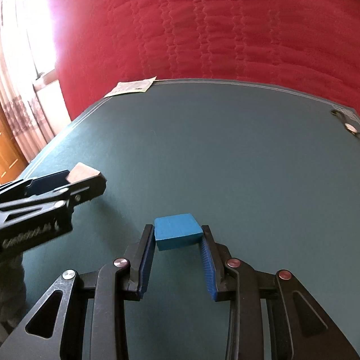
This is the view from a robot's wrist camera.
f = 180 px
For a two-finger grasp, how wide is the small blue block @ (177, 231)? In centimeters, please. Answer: 3.0 cm
